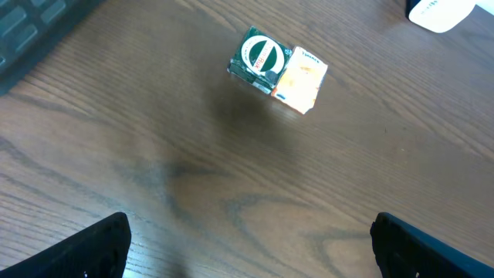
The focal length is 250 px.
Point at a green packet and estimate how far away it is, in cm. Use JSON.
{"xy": [261, 57], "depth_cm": 30.7}
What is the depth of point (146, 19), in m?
0.302
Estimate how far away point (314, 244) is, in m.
0.296
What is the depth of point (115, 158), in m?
0.255
